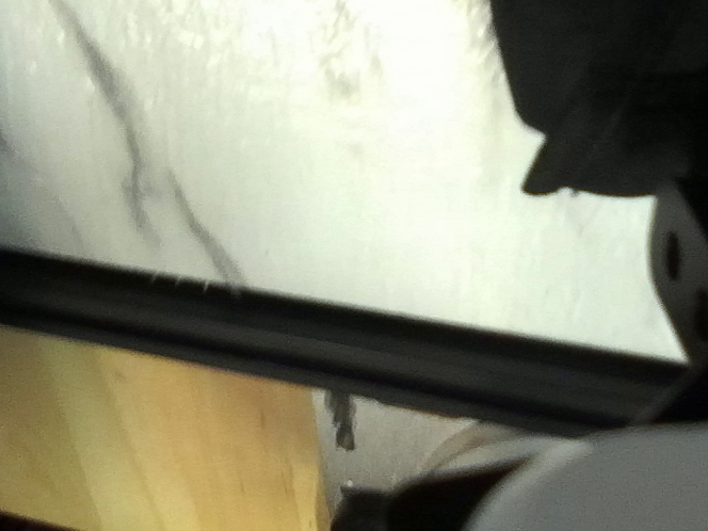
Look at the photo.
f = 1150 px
From the camera's viewpoint, the closer of the black rail near (190, 307) and pixel (701, 368) is pixel (701, 368).
Behind pixel (704, 499), at a greater camera distance, sits pixel (70, 33), by 219 mm.
A straight line from the black rail near (190, 307) to pixel (33, 227) would be 57 mm long.
From the viewpoint of this photo, pixel (33, 227) is 350 mm away.
Judging by eye, pixel (86, 519) is 470 mm from the camera.
From the camera's viewpoint, the closer of pixel (508, 397) and pixel (461, 495) is pixel (461, 495).
The 3D distance between pixel (508, 397) and pixel (70, 33) comes to 152 mm.
A string stretched from pixel (704, 499) to pixel (86, 519) would measure 425 mm.
